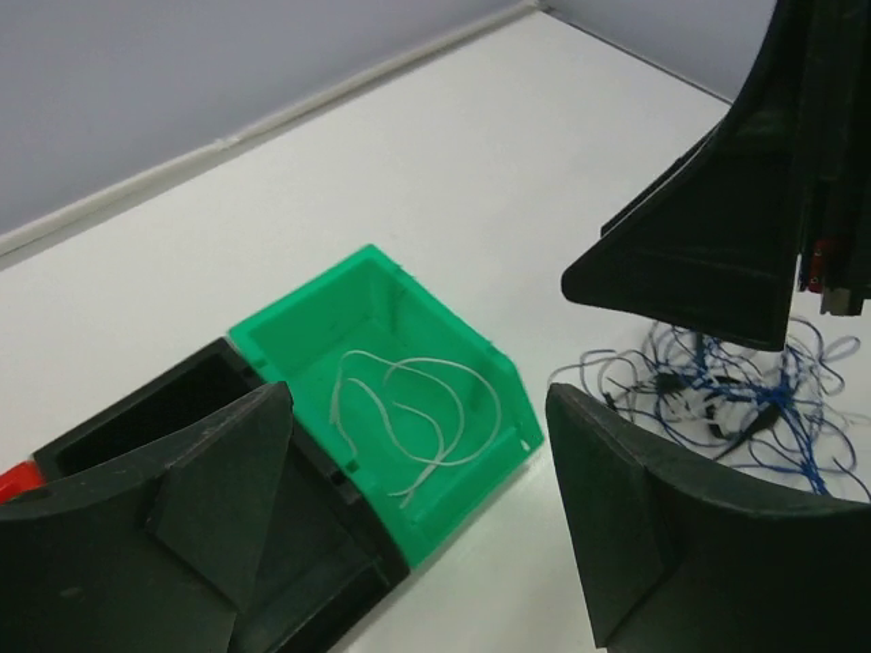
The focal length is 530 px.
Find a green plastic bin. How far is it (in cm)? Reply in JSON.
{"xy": [364, 305], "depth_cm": 40.9}
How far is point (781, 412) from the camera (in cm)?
40.7
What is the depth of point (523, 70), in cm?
66.5
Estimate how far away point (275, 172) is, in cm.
53.7
